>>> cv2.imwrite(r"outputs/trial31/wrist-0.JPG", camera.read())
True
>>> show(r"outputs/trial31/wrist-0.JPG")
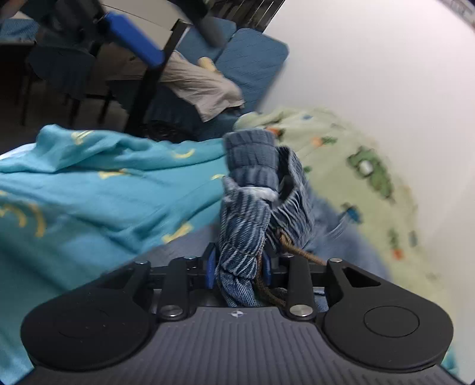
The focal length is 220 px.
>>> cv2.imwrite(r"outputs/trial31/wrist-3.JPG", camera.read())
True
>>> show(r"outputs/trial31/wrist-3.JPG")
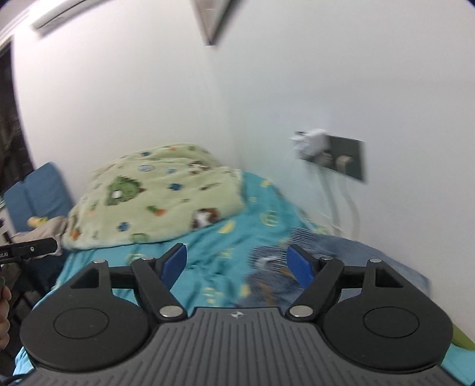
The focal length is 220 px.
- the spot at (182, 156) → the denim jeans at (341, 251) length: 40.3 inches
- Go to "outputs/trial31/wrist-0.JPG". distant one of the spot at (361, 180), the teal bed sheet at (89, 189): The spot at (361, 180)
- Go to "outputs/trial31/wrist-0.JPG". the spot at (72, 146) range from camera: 9.0 inches
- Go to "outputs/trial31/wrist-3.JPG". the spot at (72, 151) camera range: 45.4 inches
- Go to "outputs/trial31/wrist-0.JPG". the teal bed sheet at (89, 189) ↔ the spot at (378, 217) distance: 23.6 inches
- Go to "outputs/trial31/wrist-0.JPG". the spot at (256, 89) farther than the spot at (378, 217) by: 23.1 inches
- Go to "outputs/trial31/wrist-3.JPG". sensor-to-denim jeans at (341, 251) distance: 14.7 inches
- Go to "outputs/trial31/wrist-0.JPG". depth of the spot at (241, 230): 4.8 inches
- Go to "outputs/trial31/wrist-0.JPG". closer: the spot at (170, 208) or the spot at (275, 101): The spot at (170, 208)
